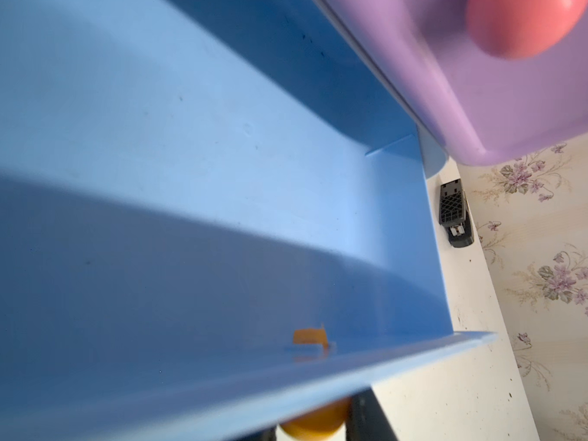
Question: Can you see whether the spot at pixel (476, 249) or the spot at pixel (38, 121) is farther from the camera?
Answer: The spot at pixel (476, 249).

Question: camera to the spot at pixel (89, 166) distance pls
Answer: 0.078 m.

Question: Depth check: which is nearer the camera, the spot at pixel (47, 50) or the spot at pixel (582, 396)?
Answer: The spot at pixel (47, 50).

Question: How far does the spot at pixel (490, 265) lie from the point of view of this shot?
Answer: 0.610 m.

Question: The spot at pixel (388, 437) is how far from the camera?
Answer: 0.065 m.

